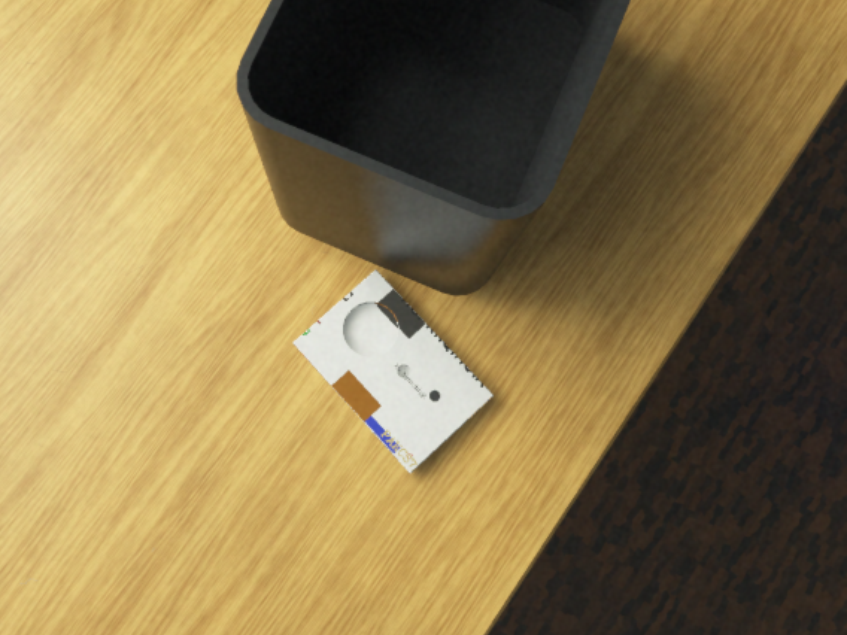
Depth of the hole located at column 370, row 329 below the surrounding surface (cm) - 0.4 centimeters
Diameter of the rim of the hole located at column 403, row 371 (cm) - 0.6 centimeters
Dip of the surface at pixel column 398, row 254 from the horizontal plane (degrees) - 90°
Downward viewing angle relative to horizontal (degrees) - 78°
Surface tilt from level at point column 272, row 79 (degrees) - 90°
